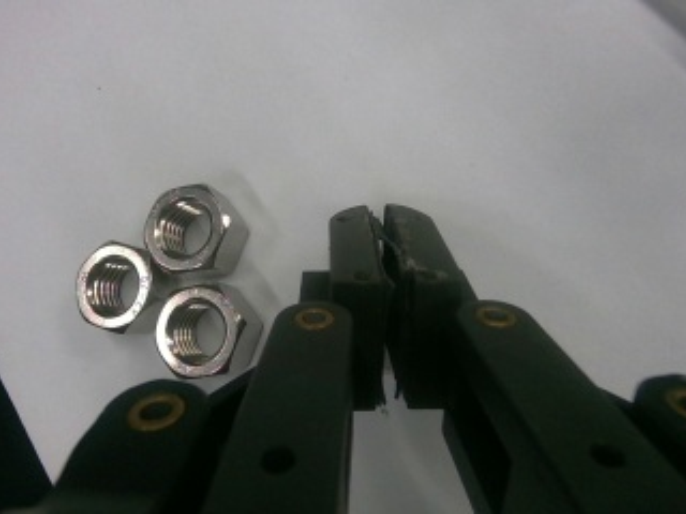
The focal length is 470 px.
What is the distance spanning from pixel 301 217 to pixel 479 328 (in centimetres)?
5.8

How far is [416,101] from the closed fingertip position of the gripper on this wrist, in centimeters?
4.5

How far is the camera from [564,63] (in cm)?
10.6

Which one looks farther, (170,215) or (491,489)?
(170,215)

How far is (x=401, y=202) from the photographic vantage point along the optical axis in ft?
0.359

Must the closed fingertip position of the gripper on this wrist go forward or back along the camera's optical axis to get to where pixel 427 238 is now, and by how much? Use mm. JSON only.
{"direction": "back", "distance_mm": 26}

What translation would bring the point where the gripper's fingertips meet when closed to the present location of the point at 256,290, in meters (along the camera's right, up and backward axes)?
(-0.030, -0.002, -0.001)

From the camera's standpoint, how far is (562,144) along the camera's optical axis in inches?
4.09

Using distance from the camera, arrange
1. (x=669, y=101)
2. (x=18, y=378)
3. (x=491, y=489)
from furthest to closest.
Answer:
1. (x=18, y=378)
2. (x=669, y=101)
3. (x=491, y=489)

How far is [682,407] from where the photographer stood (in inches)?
2.20

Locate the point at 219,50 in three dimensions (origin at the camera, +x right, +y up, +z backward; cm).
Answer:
(-3.4, 5.6, -12.7)

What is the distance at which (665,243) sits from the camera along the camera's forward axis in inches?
3.79

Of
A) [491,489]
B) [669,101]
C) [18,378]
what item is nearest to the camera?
[491,489]

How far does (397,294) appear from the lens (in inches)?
3.24

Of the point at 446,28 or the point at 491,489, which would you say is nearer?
the point at 491,489

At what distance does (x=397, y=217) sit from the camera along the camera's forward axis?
0.305 ft

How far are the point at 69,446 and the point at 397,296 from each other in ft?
0.318

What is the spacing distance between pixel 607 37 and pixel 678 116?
2.4 centimetres

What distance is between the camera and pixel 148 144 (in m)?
0.126

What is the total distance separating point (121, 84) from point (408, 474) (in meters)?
0.127

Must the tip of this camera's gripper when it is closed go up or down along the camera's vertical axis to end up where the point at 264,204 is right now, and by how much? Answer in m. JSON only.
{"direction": "up", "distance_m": 0.020}

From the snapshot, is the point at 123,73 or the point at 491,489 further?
the point at 123,73

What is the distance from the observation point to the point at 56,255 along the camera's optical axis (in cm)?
12.7

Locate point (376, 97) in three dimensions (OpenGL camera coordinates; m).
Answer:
(0.008, 0.039, -0.115)

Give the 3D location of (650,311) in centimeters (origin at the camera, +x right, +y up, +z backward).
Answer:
(6.3, -1.1, -9.5)

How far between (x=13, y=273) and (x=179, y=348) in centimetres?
6.2

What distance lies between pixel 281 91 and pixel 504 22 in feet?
0.187
